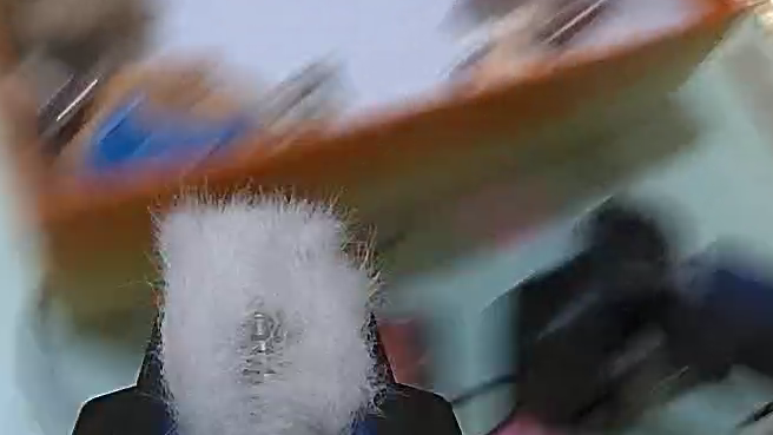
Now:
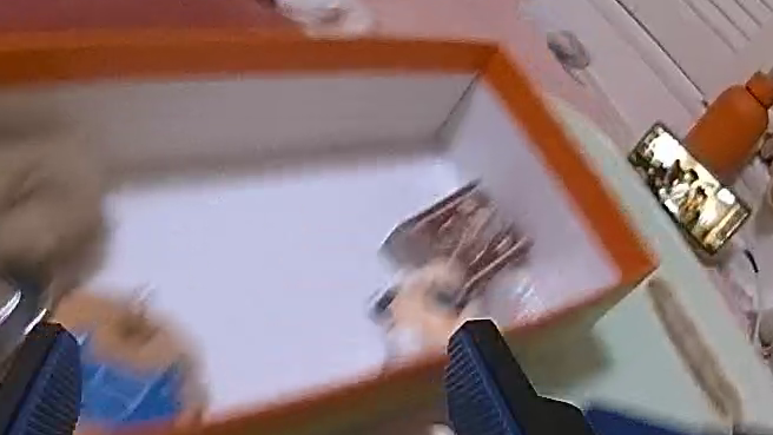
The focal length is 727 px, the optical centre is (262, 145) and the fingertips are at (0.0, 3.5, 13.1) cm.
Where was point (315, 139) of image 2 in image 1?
out of view
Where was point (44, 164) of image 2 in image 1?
out of view
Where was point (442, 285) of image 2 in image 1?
[528, 36]
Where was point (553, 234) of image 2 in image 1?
out of view
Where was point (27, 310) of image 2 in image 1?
[75, 86]
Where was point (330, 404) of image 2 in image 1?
[429, 126]
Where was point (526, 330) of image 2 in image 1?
[631, 53]
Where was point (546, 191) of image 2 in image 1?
out of view
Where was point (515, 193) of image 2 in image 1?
out of view
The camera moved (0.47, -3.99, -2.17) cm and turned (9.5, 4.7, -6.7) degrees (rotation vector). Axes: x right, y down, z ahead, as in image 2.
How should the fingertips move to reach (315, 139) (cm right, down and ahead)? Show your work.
Same point in image 1: out of view, so can't triangulate
Depth by eye ≈ 30.2 cm
Right of the camera = (x − centre x) × depth / focal length = (315 − 262) × 30.2 / 727 = 2.2 cm
Down from the camera = (y − centre y) × depth / focal length = (139 − 145) × 30.2 / 727 = -0.2 cm
Offset = (right, down, depth) − fingertips = (2.2, -0.2, 30.2) − (0.0, 3.5, 13.1) = (2.2, -3.7, 17.1) cm
If I closed now, would that point be between the fingertips? no
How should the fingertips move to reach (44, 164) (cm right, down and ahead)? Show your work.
Same point in image 1: out of view, so can't triangulate
Depth by eye ≈ 22.4 cm
Right of the camera ≈ -7.0 cm
Down from the camera ≈ 0.6 cm
Offset = (right, down, depth) − fingertips = (-7.0, 0.6, 22.4) − (0.0, 3.5, 13.1) = (-7.0, -2.9, 9.3) cm
If I closed now, would that point be between the fingertips? no
